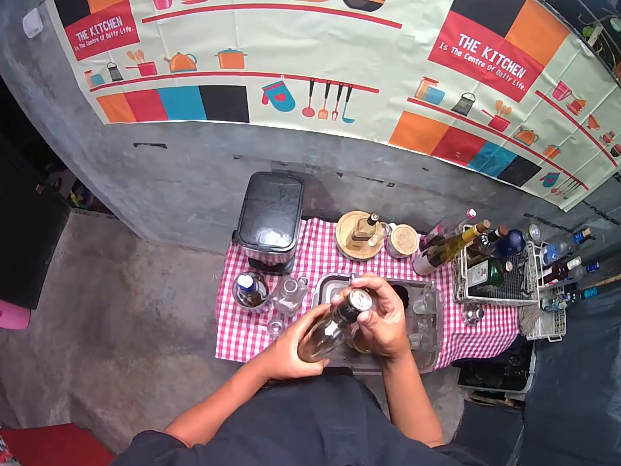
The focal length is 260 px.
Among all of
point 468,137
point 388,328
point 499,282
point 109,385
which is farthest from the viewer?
point 109,385

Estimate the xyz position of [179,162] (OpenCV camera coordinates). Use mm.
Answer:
(-394, -214, 706)

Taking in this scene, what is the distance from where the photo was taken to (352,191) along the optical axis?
2.496 ft

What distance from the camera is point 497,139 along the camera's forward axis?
45.0cm

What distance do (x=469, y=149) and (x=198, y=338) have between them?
56.01 inches

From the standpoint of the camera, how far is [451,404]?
4.049 ft

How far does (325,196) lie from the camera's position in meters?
0.79

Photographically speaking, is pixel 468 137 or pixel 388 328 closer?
pixel 388 328

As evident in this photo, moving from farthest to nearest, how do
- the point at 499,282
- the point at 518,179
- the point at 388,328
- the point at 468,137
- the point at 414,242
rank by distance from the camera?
1. the point at 414,242
2. the point at 499,282
3. the point at 518,179
4. the point at 468,137
5. the point at 388,328

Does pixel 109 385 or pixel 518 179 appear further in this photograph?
pixel 109 385

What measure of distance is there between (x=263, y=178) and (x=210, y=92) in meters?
0.24

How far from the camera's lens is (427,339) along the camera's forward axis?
29.21 inches

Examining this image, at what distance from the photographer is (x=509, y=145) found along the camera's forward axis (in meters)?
0.46

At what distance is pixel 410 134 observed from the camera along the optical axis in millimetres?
514

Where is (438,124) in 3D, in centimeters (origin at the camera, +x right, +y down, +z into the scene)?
(26.8, -22.9, 47.6)

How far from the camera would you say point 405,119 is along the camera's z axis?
0.48m

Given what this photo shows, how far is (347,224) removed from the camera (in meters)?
0.83

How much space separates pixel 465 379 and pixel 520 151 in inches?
54.27

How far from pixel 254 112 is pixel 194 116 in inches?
5.93

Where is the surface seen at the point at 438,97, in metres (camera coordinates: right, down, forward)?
(0.239, -0.257, 0.407)

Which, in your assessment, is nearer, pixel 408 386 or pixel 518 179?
pixel 408 386

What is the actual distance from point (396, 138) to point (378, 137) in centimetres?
4.0

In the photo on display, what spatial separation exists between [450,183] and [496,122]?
0.772 ft
